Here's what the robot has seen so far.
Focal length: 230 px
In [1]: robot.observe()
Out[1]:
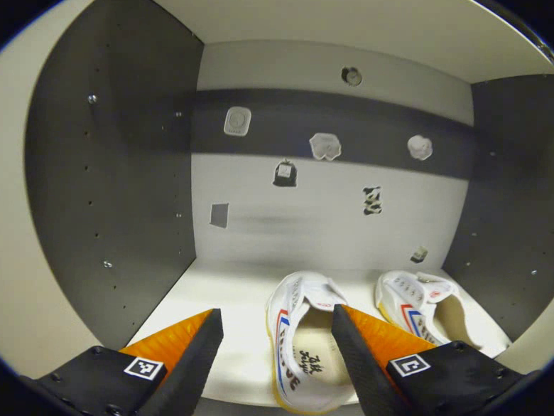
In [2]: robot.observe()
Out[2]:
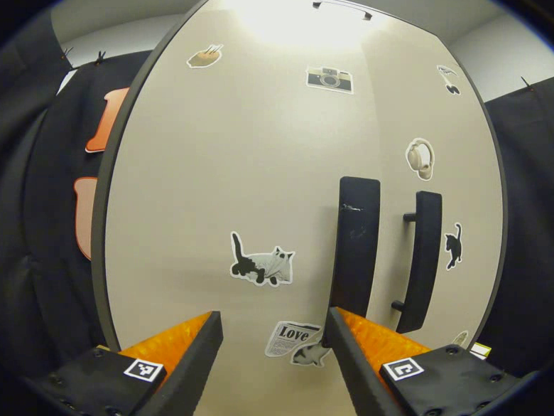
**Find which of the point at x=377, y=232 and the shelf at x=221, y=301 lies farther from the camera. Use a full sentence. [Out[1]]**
Given the point at x=377, y=232 and the shelf at x=221, y=301, the farther one from the lens is the point at x=377, y=232.

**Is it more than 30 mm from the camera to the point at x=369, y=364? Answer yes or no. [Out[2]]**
yes

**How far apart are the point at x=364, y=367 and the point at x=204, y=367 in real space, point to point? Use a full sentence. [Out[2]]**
The direct distance between the point at x=364, y=367 and the point at x=204, y=367 works out to 84 mm.

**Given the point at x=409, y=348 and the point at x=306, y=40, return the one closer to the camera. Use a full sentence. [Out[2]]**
The point at x=409, y=348 and the point at x=306, y=40 differ in depth, and the closer of them is the point at x=409, y=348.

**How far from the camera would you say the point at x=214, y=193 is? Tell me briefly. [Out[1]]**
The depth of the point at x=214, y=193 is 368 mm.

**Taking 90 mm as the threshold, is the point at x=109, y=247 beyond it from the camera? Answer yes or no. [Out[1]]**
yes

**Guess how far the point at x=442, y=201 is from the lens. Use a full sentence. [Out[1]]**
From the lens, the point at x=442, y=201 is about 334 mm away.

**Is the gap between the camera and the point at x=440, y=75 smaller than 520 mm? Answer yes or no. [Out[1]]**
yes

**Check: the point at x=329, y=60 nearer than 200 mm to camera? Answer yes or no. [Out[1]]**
no

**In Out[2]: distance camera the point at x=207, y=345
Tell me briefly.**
The point at x=207, y=345 is at a depth of 105 mm.

